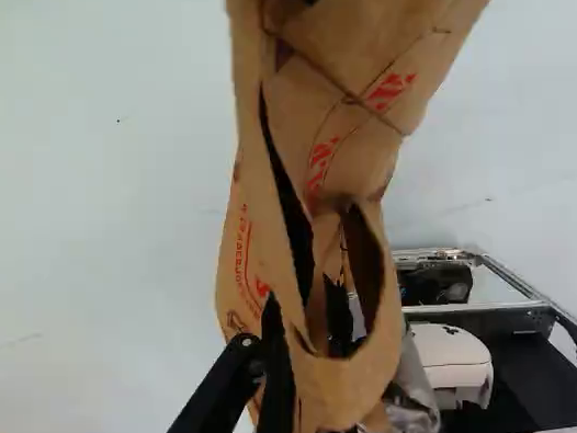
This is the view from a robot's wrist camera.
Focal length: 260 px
Compare the depth of pixel (69, 329) and pixel (135, 116); which is closer to the camera?
pixel (135, 116)
Is pixel (183, 380) more than 200 cm from where the picture was taken? (yes/no)
no
Can you tell how far pixel (207, 68) is from the camera?
65.7 cm
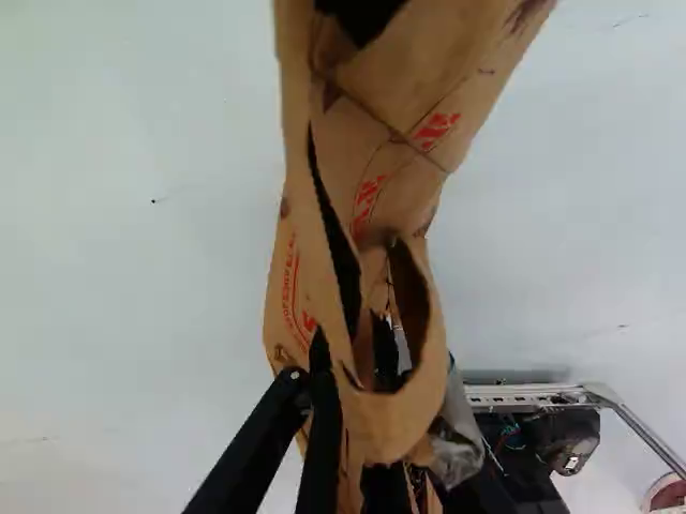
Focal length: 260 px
Compare the depth of pixel (475, 477) and pixel (200, 23); which is closer to the camera?
pixel (475, 477)
Is pixel (528, 427) more than 100 cm from where the picture was taken? (yes/no)
no
Can you tell how far pixel (144, 496) is from the camera?
79.4 cm
